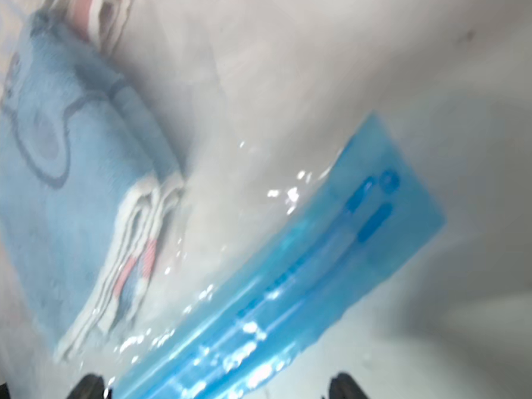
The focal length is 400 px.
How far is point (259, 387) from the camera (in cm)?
14.6
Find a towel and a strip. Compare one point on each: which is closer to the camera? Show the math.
Towel: pixel (68, 198), depth ≈ 19.4 cm
Strip: pixel (298, 259), depth ≈ 13.1 cm
Comparison: 13.1 < 19.4
Answer: strip
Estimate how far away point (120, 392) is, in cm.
20.7
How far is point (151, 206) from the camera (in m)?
0.16
